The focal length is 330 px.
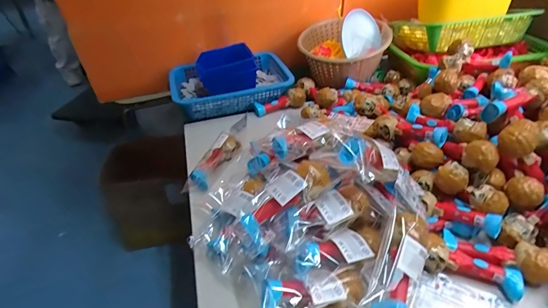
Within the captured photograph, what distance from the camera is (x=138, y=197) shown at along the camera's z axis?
1246mm

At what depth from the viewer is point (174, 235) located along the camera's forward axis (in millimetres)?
1401

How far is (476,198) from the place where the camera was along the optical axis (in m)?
0.459

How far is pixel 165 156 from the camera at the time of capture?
4.397 feet

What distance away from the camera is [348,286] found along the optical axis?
1.236ft

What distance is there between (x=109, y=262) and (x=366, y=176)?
1420 mm

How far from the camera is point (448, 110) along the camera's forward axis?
0.583 m

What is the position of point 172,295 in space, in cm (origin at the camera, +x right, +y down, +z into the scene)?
(-48.5, 67.6, 155.5)

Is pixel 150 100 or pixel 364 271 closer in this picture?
pixel 364 271

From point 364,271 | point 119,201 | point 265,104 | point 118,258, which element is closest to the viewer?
point 364,271

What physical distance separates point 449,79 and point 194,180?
0.515 m

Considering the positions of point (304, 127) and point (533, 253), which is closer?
point (533, 253)

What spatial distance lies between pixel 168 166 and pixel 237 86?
2.337ft

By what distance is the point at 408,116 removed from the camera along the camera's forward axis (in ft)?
1.933

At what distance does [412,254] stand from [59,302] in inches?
64.94

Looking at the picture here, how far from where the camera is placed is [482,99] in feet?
2.018

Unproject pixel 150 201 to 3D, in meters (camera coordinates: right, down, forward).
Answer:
(-0.474, 0.184, 1.246)

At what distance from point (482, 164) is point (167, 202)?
3.516ft

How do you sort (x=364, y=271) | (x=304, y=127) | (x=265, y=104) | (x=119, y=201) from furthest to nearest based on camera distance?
(x=119, y=201), (x=265, y=104), (x=304, y=127), (x=364, y=271)

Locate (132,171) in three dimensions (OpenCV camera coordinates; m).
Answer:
(-0.597, 0.072, 1.377)

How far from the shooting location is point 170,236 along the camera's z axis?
140.6 cm

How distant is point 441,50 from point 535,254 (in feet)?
1.628

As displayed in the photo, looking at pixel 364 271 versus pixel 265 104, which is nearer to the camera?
pixel 364 271
